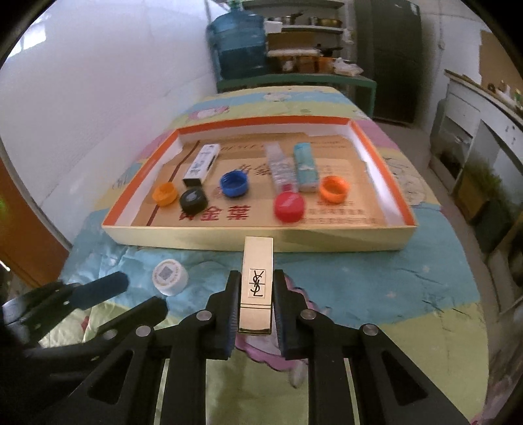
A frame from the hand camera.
**Starting at the red cap located at (289, 205) and applying the offset to the black cap located at (193, 200) twice, on which side of the black cap located at (193, 200) do you land, left or right?
[A] right
[B] left**
B

**To keep the black cap located at (193, 200) from colliding with the red cap located at (289, 205), which sideways direction in the image should it not be moved, right or left?
[A] right
[B] left**
A

